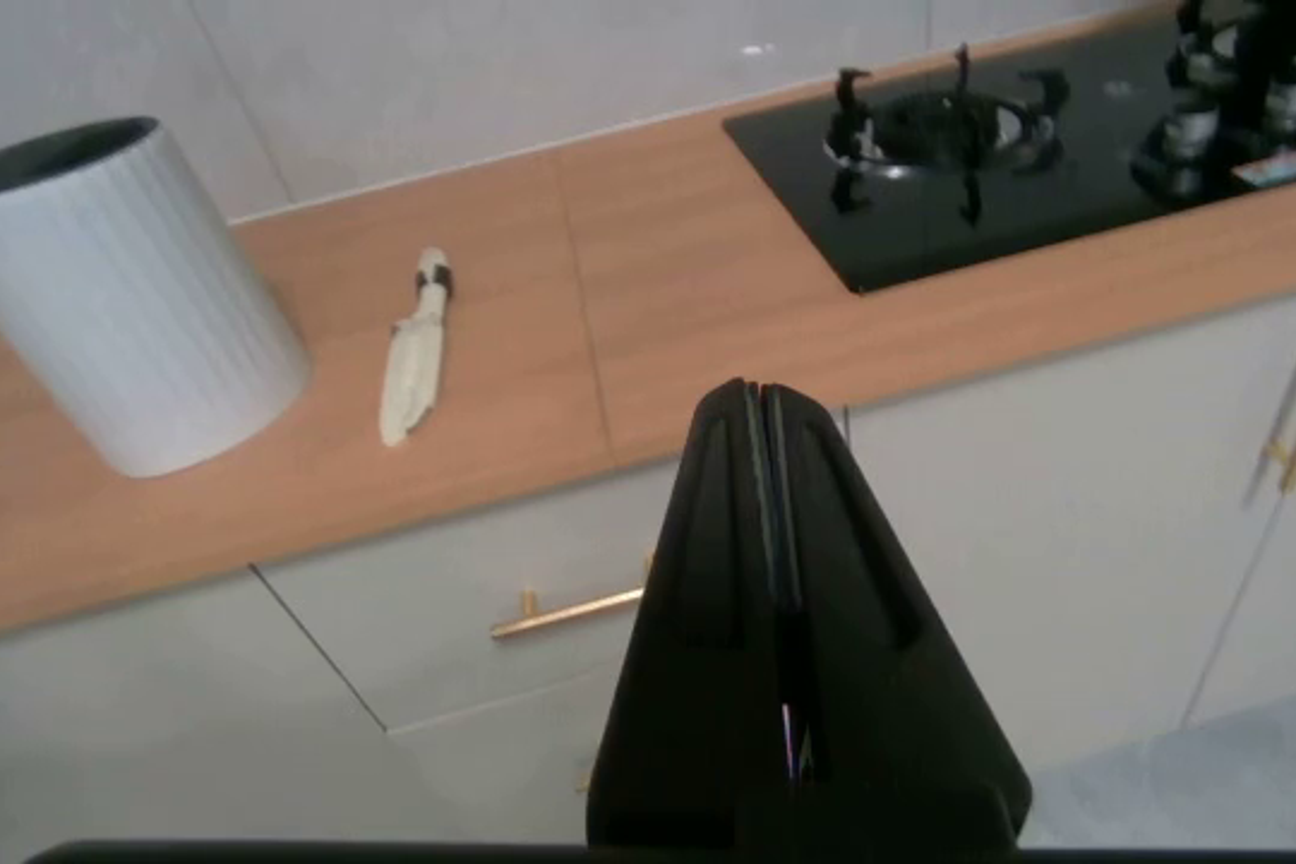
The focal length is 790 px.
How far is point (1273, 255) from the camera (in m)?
0.497
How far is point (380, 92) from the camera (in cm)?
82.3
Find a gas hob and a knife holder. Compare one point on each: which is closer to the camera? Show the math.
Gas hob: at (1090, 133), depth ≈ 66.5 cm
Knife holder: at (133, 303), depth ≈ 45.4 cm
Compare the depths: 45.4 < 66.5
Closer to the camera: knife holder
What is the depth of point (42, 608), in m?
0.432
